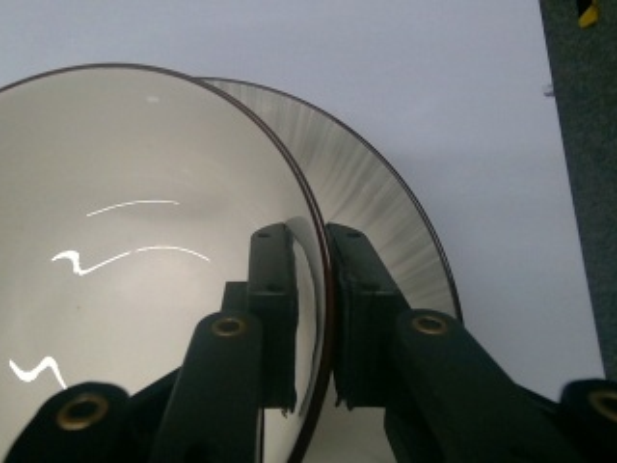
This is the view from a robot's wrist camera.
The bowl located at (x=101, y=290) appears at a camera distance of 15.4 centimetres.
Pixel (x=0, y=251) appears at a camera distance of 13.1 centimetres.
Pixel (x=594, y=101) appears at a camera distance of 114.2 centimetres.
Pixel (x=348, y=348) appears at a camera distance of 7.6 centimetres.
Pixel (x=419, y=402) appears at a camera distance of 6.0 centimetres.
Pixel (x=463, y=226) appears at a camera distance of 15.8 centimetres.
